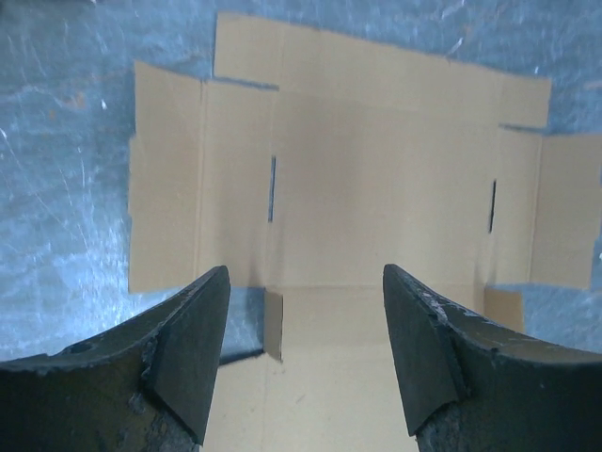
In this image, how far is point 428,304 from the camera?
99 millimetres

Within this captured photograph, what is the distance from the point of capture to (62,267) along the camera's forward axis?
29.0 centimetres

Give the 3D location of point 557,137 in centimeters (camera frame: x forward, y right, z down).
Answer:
(43.9, 30.3, -10.7)

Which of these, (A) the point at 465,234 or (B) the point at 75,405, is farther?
(A) the point at 465,234

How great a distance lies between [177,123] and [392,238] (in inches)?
9.11

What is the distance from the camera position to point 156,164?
1.004ft

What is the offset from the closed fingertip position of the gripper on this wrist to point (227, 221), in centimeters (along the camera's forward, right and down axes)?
(17.7, -6.8, -2.2)

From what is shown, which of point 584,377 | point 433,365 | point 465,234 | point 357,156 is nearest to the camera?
point 584,377

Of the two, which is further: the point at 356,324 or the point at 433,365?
the point at 356,324

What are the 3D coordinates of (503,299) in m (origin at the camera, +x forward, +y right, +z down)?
(0.404, 0.218, 0.082)

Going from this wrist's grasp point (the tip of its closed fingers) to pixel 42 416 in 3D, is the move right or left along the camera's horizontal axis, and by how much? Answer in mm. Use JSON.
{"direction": "left", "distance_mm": 33}

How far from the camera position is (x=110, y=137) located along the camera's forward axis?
0.295 metres

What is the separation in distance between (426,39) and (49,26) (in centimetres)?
33.8

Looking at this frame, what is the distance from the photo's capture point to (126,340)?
0.078 meters

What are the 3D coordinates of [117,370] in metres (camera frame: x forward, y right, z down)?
(0.062, -0.032, 0.025)

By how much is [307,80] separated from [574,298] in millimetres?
428

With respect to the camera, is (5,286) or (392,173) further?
(392,173)

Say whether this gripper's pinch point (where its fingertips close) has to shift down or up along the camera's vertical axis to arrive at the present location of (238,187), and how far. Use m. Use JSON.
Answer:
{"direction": "up", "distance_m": 0.053}

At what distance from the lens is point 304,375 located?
13.99 inches

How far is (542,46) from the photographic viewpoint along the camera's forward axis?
0.424 meters

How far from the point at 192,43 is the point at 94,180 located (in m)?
0.140

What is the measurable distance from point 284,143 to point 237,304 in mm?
153

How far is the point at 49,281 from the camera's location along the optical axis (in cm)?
28.7

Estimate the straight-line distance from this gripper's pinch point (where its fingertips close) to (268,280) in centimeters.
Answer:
19.7

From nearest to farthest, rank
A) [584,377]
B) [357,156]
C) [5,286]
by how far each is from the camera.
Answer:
[584,377], [5,286], [357,156]

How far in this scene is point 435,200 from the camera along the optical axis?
1.282 ft

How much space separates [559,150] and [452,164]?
158mm
